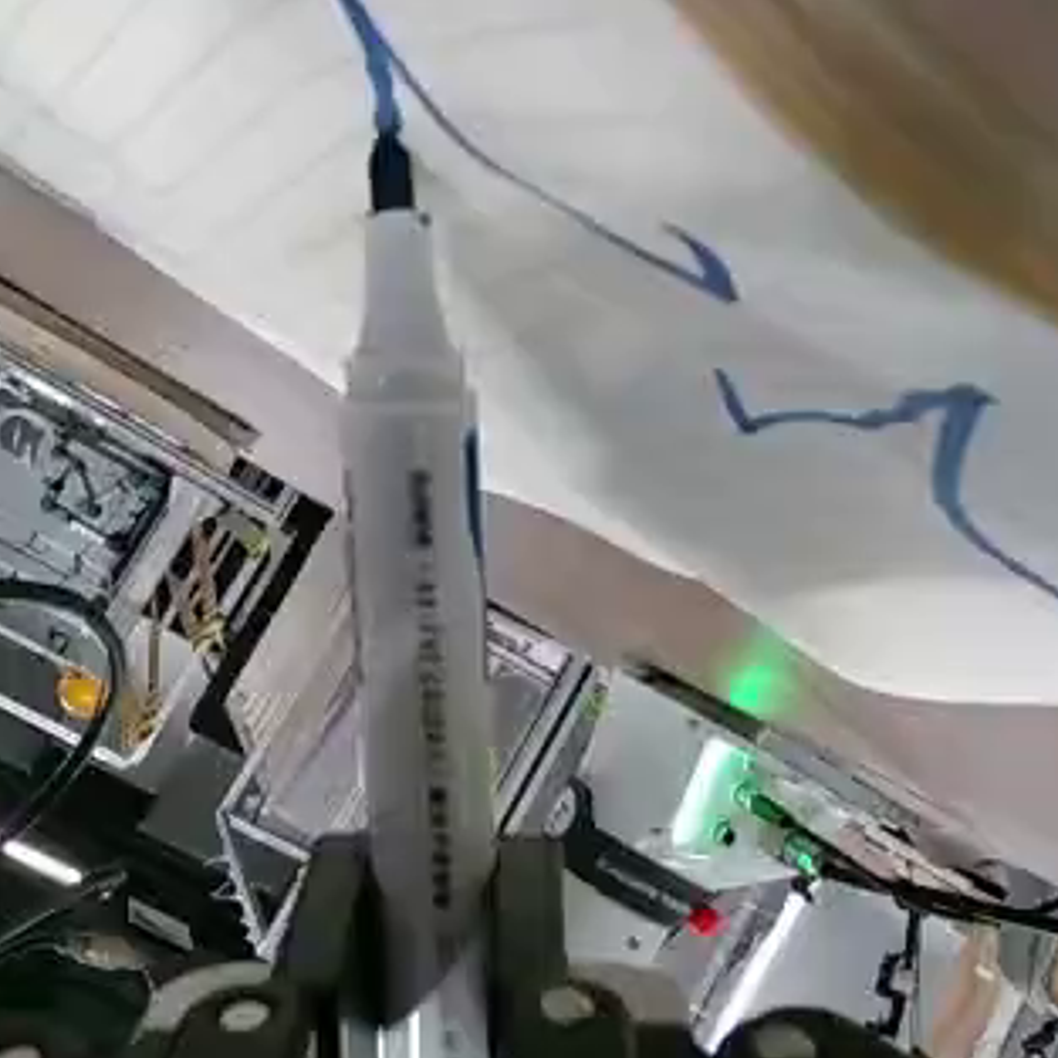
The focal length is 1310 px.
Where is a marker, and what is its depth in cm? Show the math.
Position in the image: (403, 420)
Edges: (363, 686), (481, 679)
Size in the image = sqrt((481 - 363)^2 + (686 - 679)^2) = 118 px
Actual size: about 1.2 cm
Depth = focal length * actual size / size in the image = 1310 * 1.2 / 118 = 13.3 cm
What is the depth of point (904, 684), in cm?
21.9
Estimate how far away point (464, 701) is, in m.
0.135
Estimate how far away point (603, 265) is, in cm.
12.5
